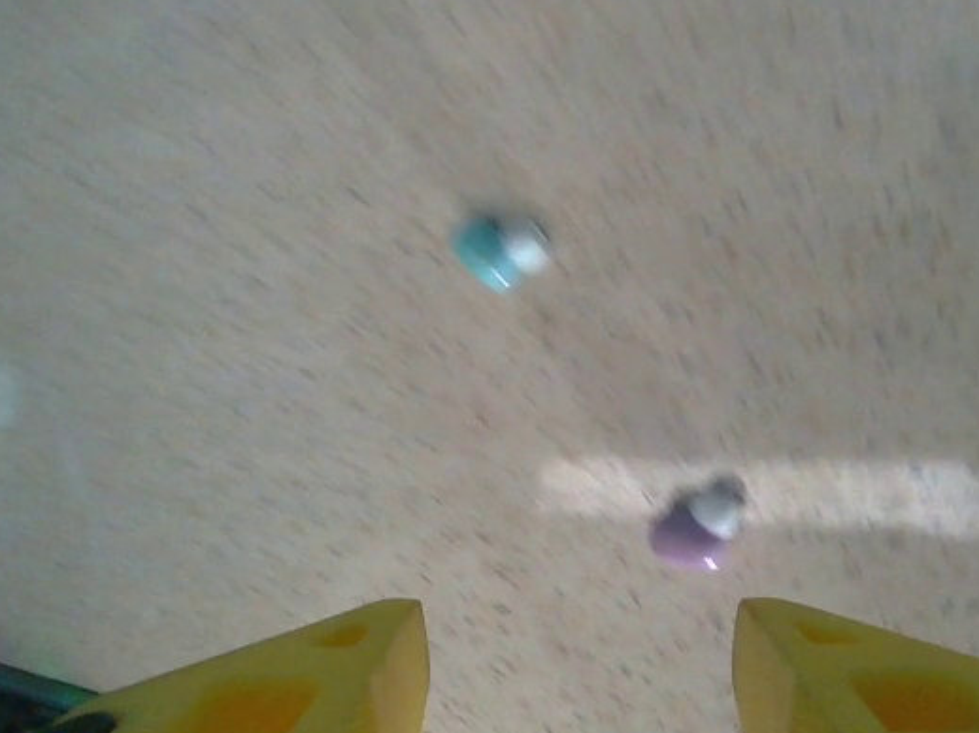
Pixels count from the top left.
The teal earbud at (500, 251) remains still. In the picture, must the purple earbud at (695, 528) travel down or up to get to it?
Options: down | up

up

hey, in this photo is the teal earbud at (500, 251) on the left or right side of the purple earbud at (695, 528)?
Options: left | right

left

